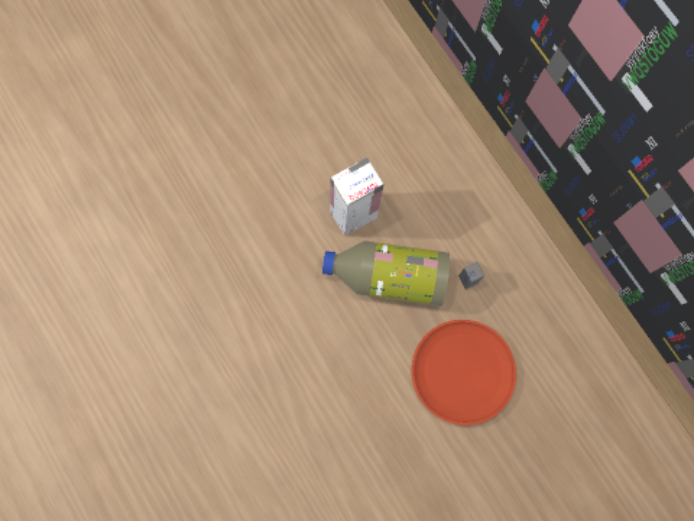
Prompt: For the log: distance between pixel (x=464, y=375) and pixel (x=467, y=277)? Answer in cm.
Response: 13

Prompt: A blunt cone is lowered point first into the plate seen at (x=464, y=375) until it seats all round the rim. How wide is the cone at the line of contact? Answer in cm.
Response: 13

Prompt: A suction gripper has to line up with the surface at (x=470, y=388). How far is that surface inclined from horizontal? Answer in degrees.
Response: 0

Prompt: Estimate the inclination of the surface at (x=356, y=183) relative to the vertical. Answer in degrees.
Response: 90

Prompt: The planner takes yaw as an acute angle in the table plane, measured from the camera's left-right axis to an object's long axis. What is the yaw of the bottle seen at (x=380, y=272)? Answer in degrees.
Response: 8

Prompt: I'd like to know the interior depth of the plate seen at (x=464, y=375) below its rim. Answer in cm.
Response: 1

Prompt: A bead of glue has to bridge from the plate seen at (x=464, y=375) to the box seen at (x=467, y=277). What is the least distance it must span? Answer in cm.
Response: 4

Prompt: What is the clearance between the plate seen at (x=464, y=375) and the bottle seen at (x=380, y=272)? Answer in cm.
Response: 2

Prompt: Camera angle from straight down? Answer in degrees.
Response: 13

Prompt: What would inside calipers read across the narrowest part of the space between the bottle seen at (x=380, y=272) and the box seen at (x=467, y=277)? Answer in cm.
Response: 2

